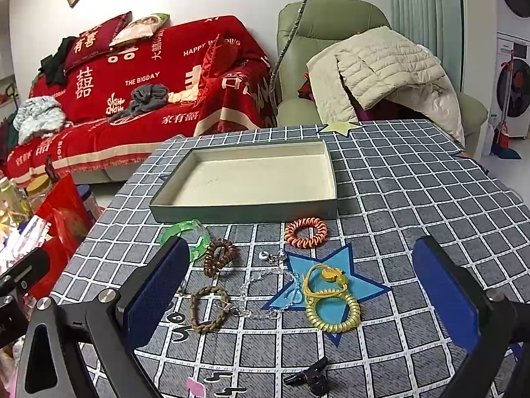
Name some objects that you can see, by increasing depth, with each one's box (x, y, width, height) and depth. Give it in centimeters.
- black hair clip: [283, 356, 46, 40]; 16.6 cm
- brown beaded bracelet: [189, 286, 41, 47]; 21.9 cm
- clear beaded bracelet: [215, 267, 89, 53]; 26.1 cm
- yellow coiled hair tie: [302, 264, 59, 69]; 27.9 cm
- brown beaded bracelet: [203, 239, 34, 39]; 29.7 cm
- green bangle: [158, 220, 52, 44]; 32.8 cm
- orange coiled hair tie: [284, 218, 43, 31]; 33.4 cm
- shallow rectangular tray: [150, 140, 187, 84]; 46.7 cm
- cream puffer jacket: [307, 27, 157, 119]; 84.4 cm
- red sofa: [5, 16, 270, 168]; 129.6 cm

